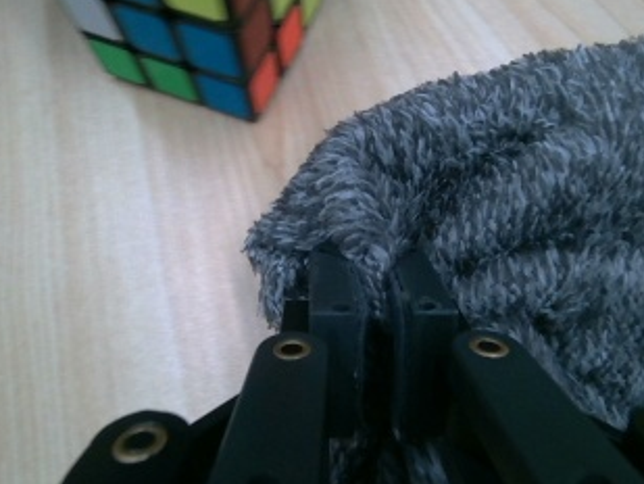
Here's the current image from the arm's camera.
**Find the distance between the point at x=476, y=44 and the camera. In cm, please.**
The point at x=476, y=44 has a depth from the camera of 15 centimeters.

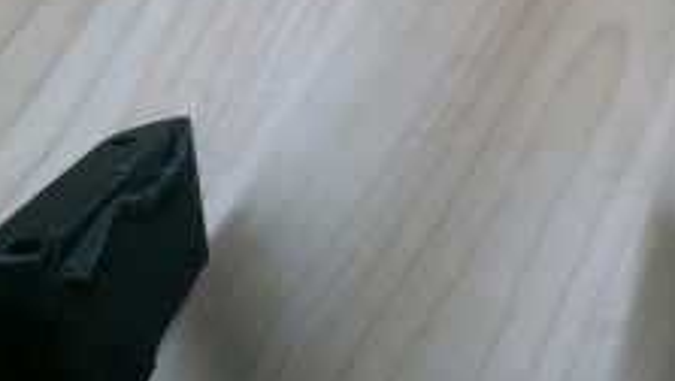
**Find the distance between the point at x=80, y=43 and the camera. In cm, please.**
The point at x=80, y=43 has a depth from the camera of 12 centimeters.

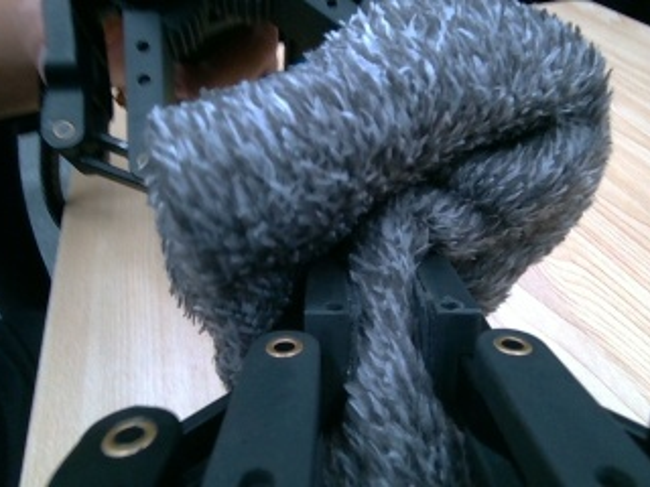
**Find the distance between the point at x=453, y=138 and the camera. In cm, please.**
The point at x=453, y=138 has a depth from the camera of 8 centimeters.

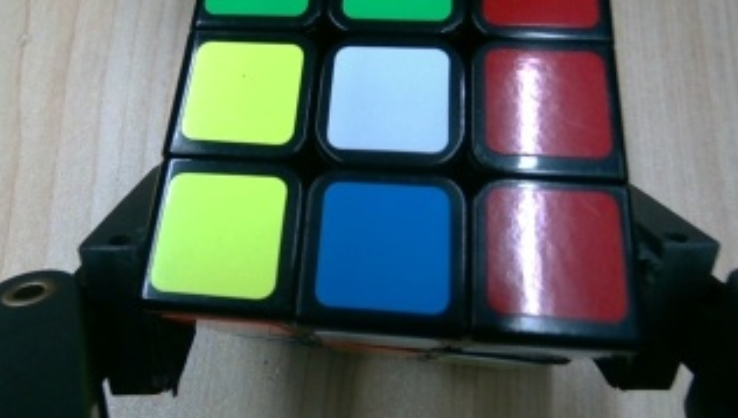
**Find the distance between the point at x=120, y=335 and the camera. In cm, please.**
The point at x=120, y=335 has a depth from the camera of 7 centimeters.

